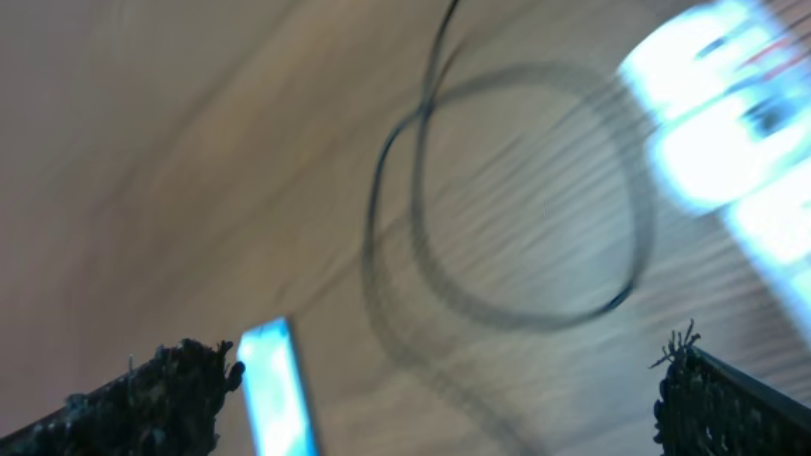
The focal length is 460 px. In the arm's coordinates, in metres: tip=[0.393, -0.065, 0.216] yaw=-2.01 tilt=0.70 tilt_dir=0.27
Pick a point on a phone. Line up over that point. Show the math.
Phone: pixel (271, 380)
Going straight down, the gripper lands at: (619, 279)
Gap right in the image ≈ -0.317 m
Gap up in the image ≈ -0.110 m
Image right, in the arm's axes = (cos(yaw), sin(yaw)) = (cos(-2.01), sin(-2.01)) = (-0.425, -0.905)
Image up, in the arm's axes = (-sin(yaw), cos(yaw)) = (0.905, -0.425)
Move = gap right * image right + gap up * image up = -0.317 * (-0.425, -0.905) + (-0.110) * (0.905, -0.425) = (0.035, 0.334) m
New position = tip + move = (0.393, -0.065) + (0.035, 0.334) = (0.428, 0.269) m
Length of the move = sqrt(0.035^2 + 0.334^2) = 0.336 m
Lined up to begin with (within 0.02 m)? 0.336 >= 0.02, so no
